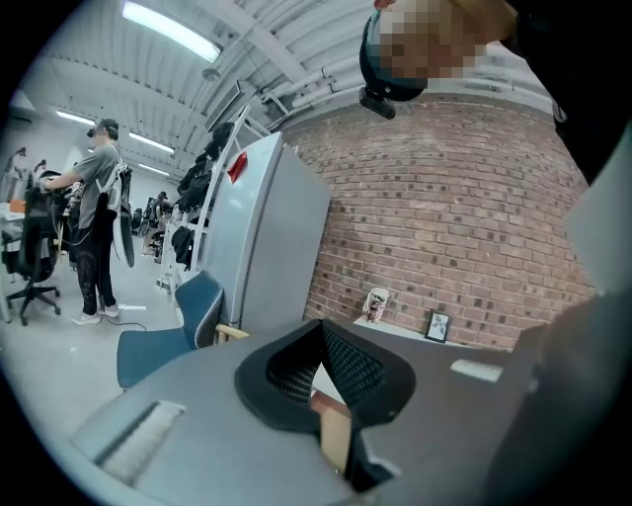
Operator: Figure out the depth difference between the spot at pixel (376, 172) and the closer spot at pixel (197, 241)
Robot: 4.5 in.
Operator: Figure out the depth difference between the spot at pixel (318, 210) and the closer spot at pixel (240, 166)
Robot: 10.5 in.
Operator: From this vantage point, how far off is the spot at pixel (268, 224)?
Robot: 23.5 in.
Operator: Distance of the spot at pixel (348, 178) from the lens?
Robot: 38.5 in.
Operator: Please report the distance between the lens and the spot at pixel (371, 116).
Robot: 36.5 in.
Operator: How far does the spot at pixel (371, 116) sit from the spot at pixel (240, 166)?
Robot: 43.4 in.
